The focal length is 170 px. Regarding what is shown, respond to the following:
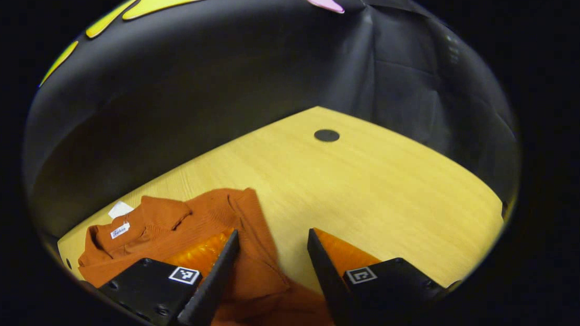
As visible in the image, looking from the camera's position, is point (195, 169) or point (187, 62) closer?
point (187, 62)

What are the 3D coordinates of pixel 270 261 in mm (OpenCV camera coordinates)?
(-16, 105, 130)

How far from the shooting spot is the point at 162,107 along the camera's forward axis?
8.19 inches

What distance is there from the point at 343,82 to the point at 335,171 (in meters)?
0.435

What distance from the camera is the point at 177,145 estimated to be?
10.91 inches

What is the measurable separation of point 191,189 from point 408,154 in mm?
416

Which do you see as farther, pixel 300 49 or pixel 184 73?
pixel 300 49

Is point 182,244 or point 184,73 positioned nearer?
point 182,244

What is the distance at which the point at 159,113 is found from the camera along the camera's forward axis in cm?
21.0

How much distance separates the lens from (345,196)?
21.7 cm

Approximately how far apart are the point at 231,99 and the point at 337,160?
249mm

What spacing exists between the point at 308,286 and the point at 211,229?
124mm

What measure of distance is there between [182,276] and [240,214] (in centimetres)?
12.2

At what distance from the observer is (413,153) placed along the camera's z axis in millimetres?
288

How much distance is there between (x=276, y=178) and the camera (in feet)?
0.833

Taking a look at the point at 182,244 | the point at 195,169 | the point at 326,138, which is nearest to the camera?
the point at 182,244

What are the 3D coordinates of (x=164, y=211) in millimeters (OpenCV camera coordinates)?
(-167, 74, 169)

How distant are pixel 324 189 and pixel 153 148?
1.042 ft

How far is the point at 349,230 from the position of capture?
0.559 feet

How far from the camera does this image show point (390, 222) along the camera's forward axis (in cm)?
17.1

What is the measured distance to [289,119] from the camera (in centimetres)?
43.8

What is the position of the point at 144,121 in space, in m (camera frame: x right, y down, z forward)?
(-0.246, -0.084, 0.196)

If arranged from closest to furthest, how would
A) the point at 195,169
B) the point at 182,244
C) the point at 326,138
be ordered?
the point at 182,244, the point at 195,169, the point at 326,138
